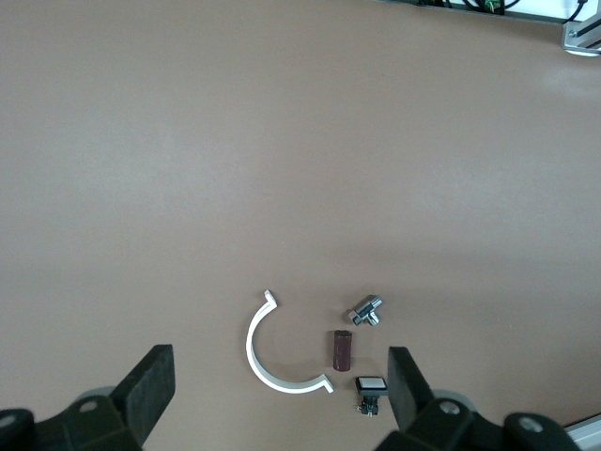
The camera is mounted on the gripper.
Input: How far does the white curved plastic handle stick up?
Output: 0.9 inches
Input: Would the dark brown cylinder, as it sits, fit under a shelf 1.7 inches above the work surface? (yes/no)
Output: yes
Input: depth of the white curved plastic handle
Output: 23.9 inches
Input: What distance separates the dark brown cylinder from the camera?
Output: 23.4 inches
